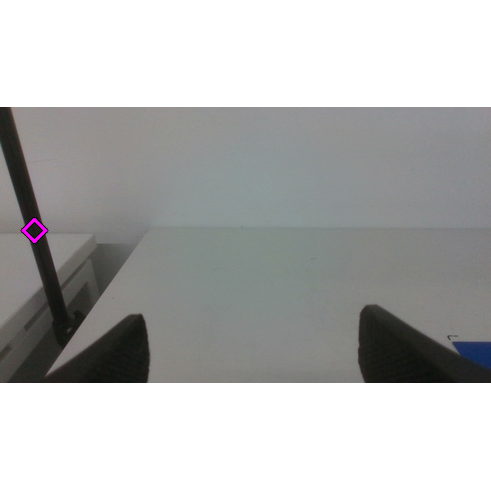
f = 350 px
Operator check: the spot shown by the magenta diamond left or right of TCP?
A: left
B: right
A
